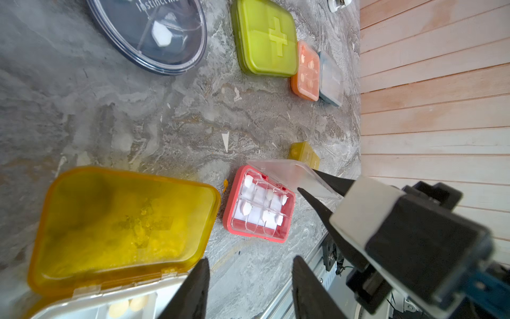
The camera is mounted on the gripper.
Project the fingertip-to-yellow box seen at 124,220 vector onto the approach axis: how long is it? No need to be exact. around 3cm
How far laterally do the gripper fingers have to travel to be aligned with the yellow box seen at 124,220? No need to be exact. 9cm left
